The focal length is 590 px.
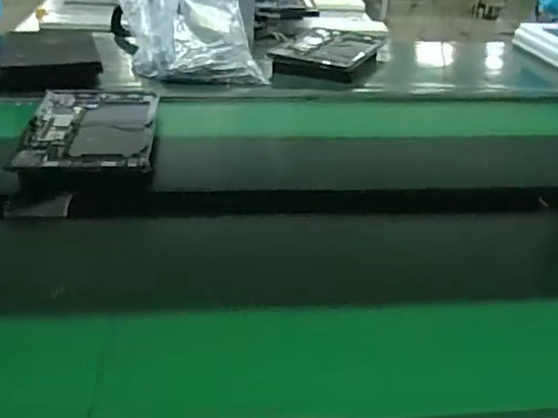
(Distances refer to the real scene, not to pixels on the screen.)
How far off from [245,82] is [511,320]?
2.149 feet

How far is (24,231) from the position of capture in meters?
0.648

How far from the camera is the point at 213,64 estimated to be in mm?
1009

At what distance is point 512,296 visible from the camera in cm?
111.5

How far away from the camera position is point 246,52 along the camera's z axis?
1113mm

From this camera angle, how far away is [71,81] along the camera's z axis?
0.996 metres

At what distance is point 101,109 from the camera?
85.5 centimetres

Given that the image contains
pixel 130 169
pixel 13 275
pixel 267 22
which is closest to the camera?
pixel 13 275

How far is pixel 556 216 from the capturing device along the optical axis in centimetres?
107.3

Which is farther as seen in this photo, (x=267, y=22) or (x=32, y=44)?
(x=267, y=22)

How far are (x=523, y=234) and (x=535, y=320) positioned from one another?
0.163 m

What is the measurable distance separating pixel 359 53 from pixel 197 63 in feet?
1.044

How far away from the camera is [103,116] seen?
2.748ft

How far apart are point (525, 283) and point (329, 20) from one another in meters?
0.901

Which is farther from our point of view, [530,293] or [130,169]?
[530,293]

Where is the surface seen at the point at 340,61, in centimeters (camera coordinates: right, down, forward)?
(11.6, -27.9, 111.0)

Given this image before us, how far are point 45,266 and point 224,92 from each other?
48.9 cm

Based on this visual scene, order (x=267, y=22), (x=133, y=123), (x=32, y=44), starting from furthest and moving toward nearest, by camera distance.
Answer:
(x=267, y=22) → (x=32, y=44) → (x=133, y=123)

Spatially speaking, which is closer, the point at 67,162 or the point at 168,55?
the point at 67,162

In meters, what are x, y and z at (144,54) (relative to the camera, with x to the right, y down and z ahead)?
(-0.237, -0.273, 1.040)

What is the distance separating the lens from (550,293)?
109.7 cm

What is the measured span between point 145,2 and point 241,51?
0.627ft

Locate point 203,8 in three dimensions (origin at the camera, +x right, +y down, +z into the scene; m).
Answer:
(-0.139, -0.368, 1.081)
